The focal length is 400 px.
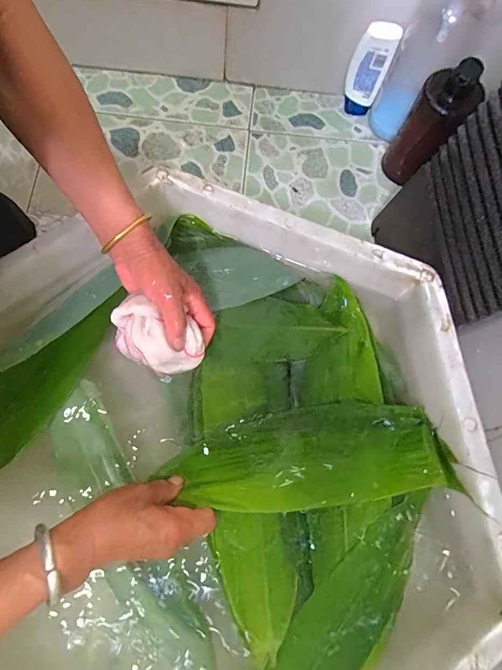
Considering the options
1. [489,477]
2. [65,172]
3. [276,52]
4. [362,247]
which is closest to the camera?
[65,172]

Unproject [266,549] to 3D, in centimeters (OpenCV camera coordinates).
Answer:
(1.4, 20.6, 38.9)

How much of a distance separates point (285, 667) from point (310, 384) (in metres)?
0.257

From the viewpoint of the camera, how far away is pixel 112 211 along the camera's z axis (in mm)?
352

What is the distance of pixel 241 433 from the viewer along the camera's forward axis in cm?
42.2

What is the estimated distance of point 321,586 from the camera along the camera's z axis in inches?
15.12

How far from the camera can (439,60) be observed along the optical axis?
0.512 m

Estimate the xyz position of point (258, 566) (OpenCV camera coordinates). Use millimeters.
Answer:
(6, 220, 384)

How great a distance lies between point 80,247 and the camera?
431 mm

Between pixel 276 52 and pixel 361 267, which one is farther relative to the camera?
pixel 276 52

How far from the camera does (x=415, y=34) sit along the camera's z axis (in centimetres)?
51.8

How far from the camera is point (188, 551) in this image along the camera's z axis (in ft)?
1.230

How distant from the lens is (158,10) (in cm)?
55.5

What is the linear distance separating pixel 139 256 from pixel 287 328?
0.179 metres

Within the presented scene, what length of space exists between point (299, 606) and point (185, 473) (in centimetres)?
15.8

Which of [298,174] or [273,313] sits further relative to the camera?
[298,174]

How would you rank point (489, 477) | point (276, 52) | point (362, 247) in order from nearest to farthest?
point (489, 477) < point (362, 247) < point (276, 52)

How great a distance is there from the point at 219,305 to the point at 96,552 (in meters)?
0.272

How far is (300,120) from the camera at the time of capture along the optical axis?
2.104ft

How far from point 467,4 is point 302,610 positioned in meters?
0.676

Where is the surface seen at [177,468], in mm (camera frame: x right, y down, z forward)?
(-76, 136, 409)

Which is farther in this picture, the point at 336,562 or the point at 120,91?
the point at 120,91

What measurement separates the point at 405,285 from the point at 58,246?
37.8 centimetres
